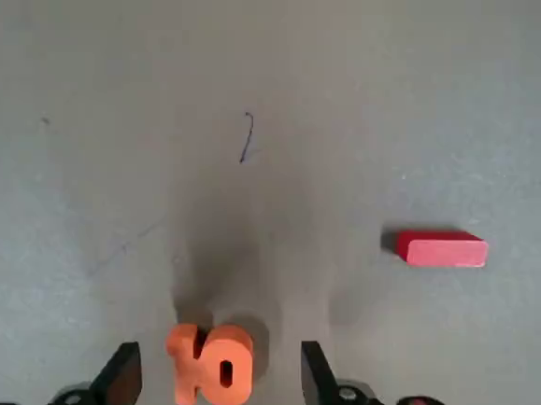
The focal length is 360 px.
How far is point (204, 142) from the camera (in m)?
0.15
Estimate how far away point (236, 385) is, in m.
0.16
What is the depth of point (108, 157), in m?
0.15
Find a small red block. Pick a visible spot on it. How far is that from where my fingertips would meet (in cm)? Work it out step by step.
Where the fingertips would meet: at (223, 352), depth ≈ 15.6 cm
Small red block: at (423, 249), depth ≈ 14.6 cm
Ahead = object depth - fingertip depth = 14.6 - 15.6 = -1.0 cm
Right of the fingertips ≈ 8.2 cm
Down from the fingertips ≈ -4.5 cm
Straight-line distance = √(ahead² + right² + down²) = √((-1.0)² + 8.2² + (-4.5)²) = 9.4 cm
